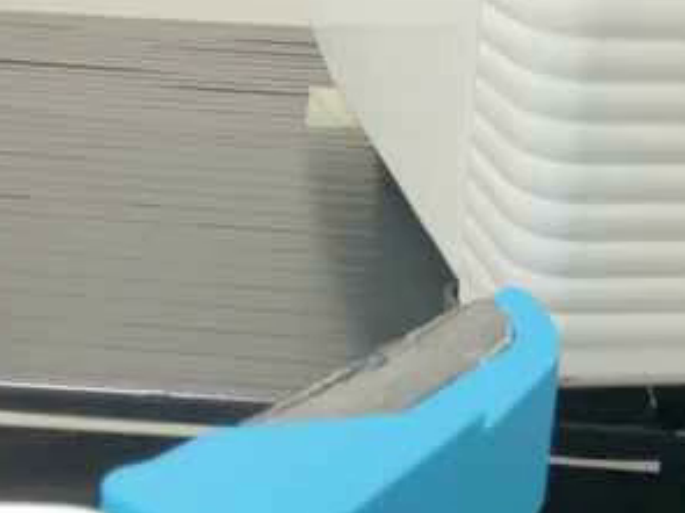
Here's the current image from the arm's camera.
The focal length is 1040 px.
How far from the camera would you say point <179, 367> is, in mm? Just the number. 315
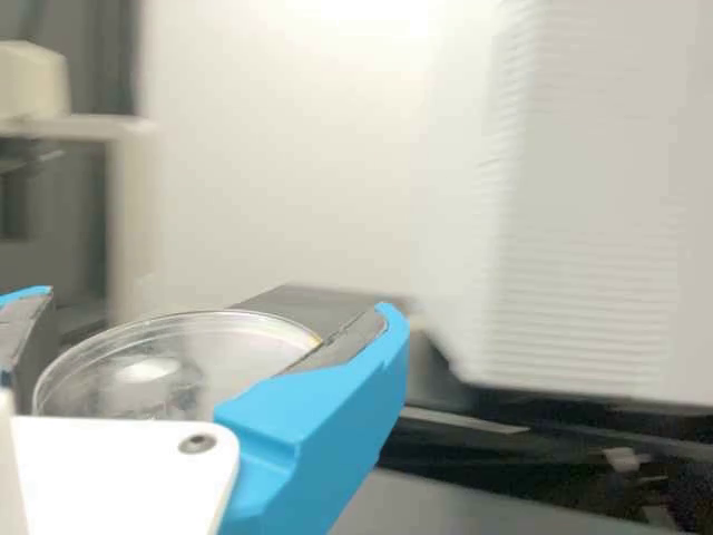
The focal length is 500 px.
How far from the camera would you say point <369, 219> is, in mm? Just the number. 1104
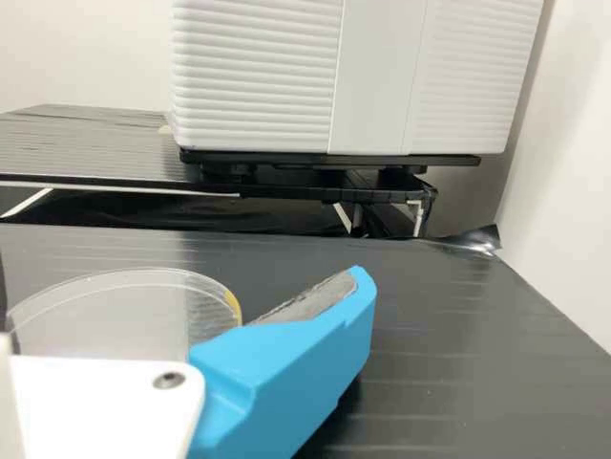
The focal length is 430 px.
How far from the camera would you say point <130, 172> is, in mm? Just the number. 446
